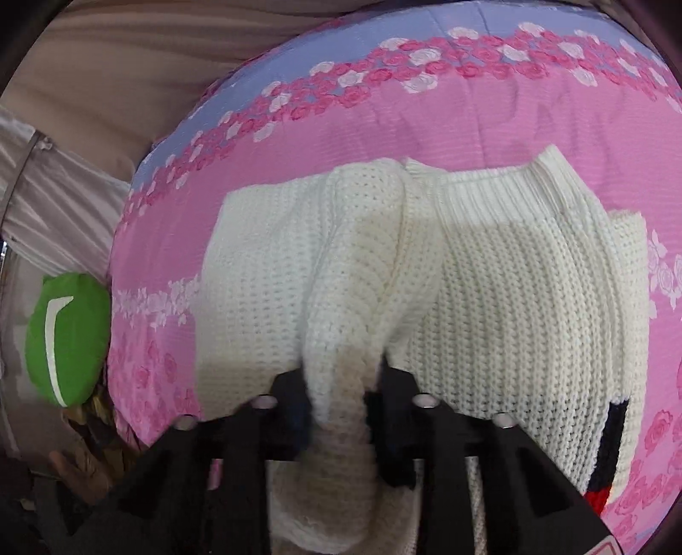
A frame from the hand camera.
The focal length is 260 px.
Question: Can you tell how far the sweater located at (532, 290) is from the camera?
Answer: 4.3in

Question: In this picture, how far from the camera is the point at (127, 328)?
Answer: 15.0in

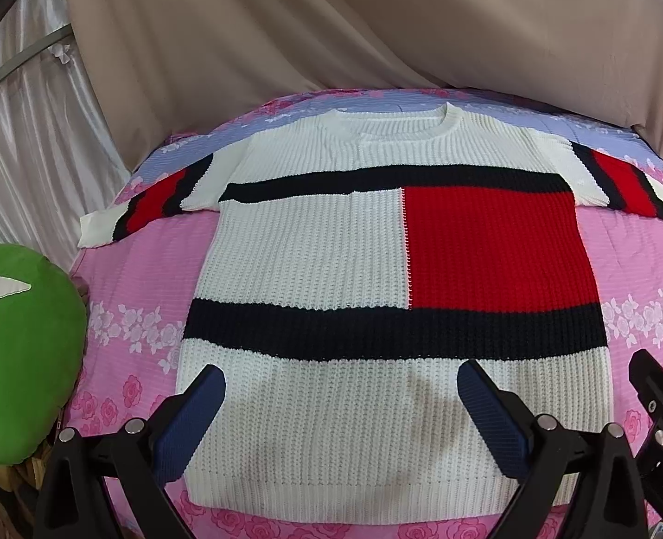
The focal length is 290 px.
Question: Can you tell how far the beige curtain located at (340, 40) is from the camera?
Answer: 16.7in

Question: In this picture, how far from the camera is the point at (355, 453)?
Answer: 6.9in

